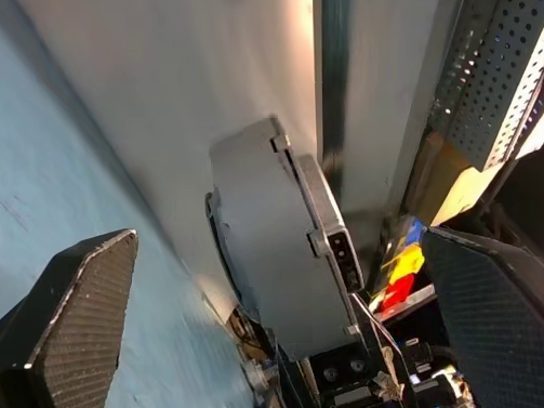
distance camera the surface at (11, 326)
6.1 centimetres.

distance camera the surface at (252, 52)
67.0 centimetres.

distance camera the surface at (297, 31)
65.7 centimetres.

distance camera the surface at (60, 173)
34.8 centimetres.

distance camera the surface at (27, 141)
30.4 centimetres.

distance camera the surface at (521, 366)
7.0 centimetres.

